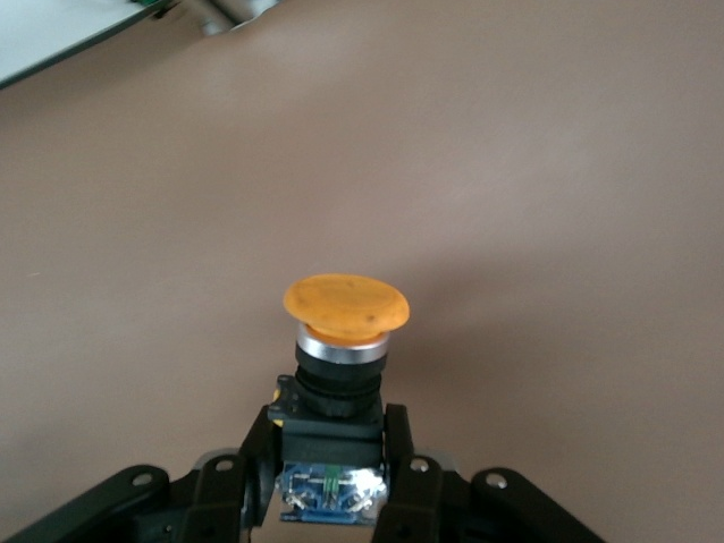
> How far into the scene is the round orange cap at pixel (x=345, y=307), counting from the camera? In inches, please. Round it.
6
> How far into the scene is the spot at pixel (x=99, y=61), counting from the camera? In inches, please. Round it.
17
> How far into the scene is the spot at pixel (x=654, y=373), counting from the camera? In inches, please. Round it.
14
